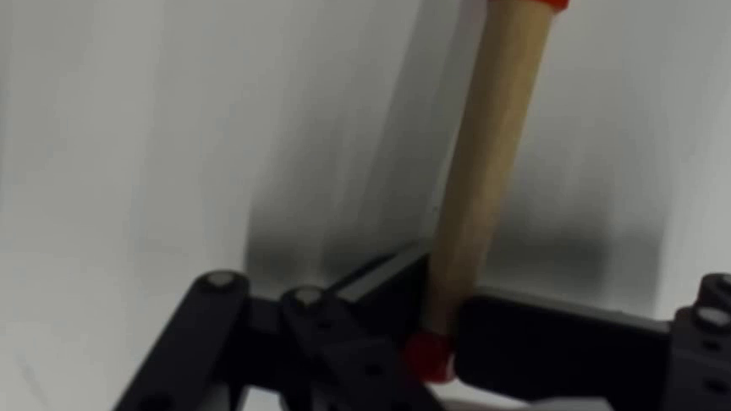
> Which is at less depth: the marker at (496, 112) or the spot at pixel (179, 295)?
marker at (496, 112)
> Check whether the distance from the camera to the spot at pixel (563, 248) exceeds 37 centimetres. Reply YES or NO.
NO.
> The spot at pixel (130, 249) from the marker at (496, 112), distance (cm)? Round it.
9
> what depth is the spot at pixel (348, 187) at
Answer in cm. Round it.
16
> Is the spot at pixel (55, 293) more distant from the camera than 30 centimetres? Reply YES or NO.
NO.
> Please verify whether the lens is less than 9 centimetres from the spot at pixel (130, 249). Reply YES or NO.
NO.
